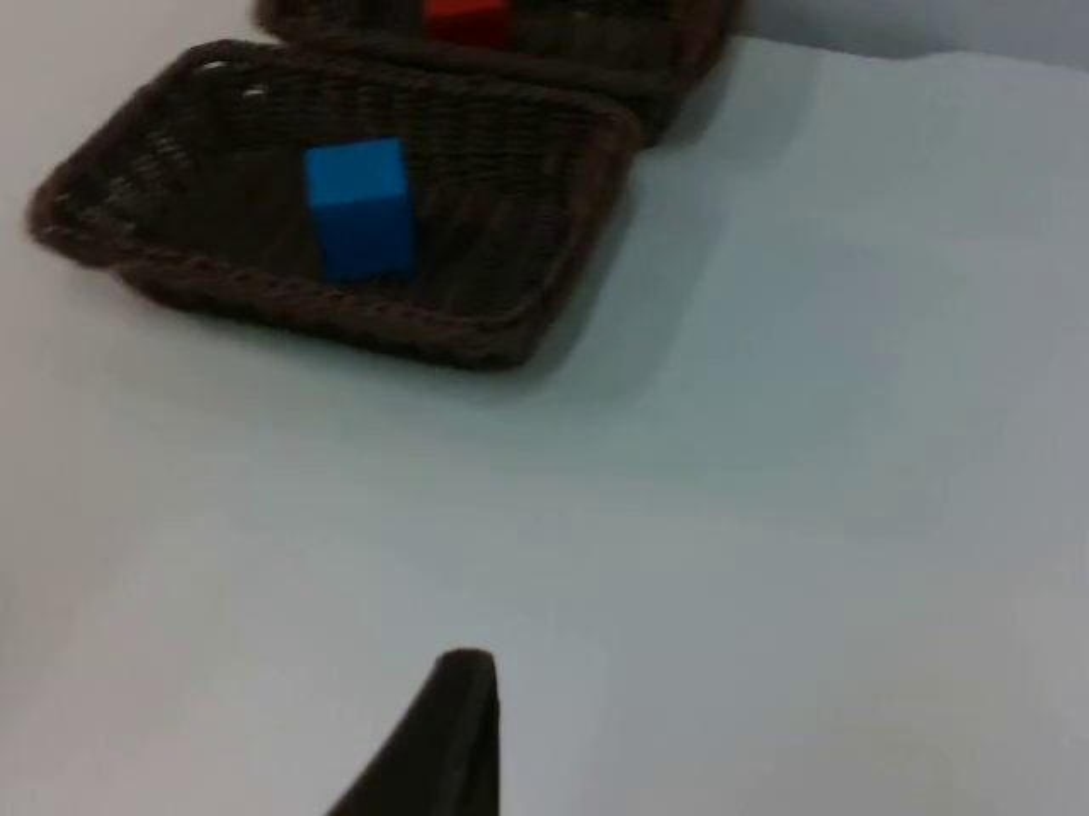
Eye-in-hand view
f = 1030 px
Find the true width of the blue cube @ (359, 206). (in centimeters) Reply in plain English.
Roughly 5.0 centimeters.
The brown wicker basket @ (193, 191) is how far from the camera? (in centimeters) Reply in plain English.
61.6 centimeters from the camera.
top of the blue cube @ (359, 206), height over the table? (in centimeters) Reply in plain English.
Its top is 6.5 centimeters up.
